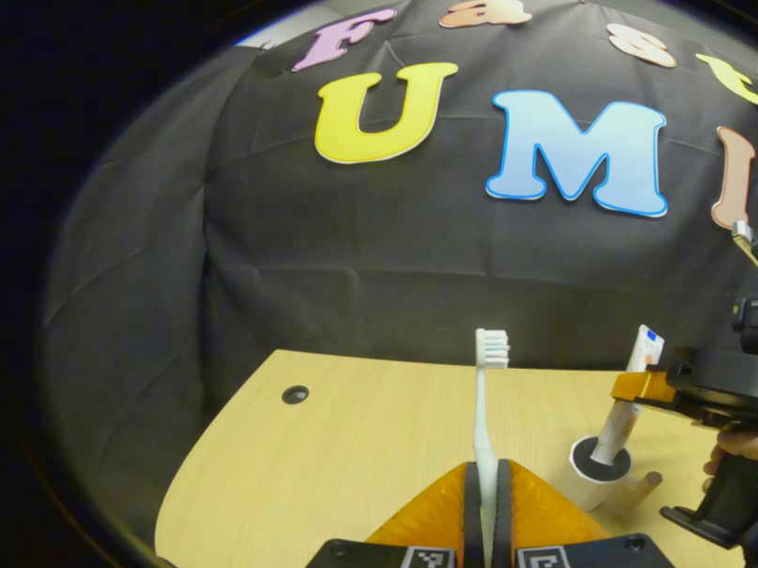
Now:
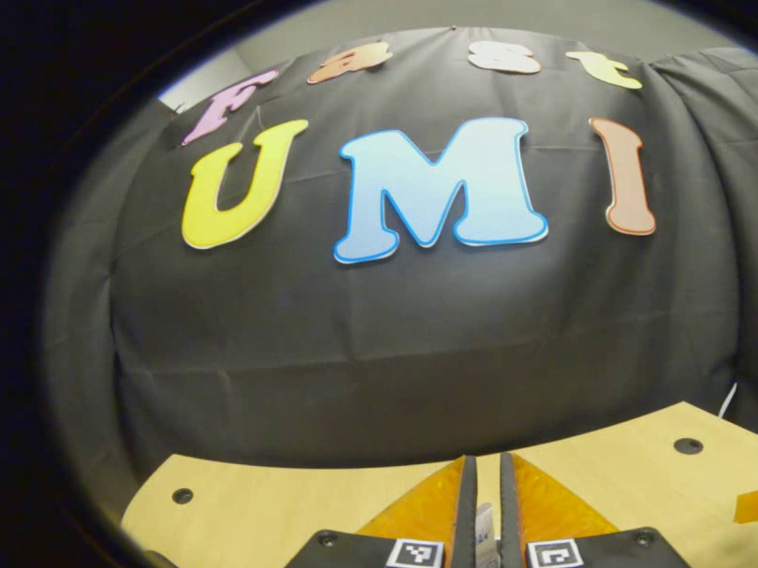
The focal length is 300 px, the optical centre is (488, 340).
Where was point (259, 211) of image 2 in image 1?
[414, 137]
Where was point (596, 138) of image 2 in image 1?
[720, 144]
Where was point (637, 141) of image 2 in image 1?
[752, 153]
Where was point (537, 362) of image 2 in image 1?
[629, 308]
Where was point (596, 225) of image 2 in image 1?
[702, 216]
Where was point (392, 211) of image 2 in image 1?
[543, 163]
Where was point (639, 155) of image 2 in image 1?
[750, 165]
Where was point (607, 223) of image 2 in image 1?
[711, 216]
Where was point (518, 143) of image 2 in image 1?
[657, 133]
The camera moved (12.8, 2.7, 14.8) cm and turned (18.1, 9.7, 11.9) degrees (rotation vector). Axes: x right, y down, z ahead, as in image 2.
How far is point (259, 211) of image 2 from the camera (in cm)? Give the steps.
In image 1: (414, 137)
Lens distortion: too large to triangulate
Depth by eye ≈ 40.6 cm
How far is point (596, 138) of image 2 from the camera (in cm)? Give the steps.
In image 1: (720, 144)
Lens distortion: too large to triangulate
Depth by eye ≈ 51.8 cm
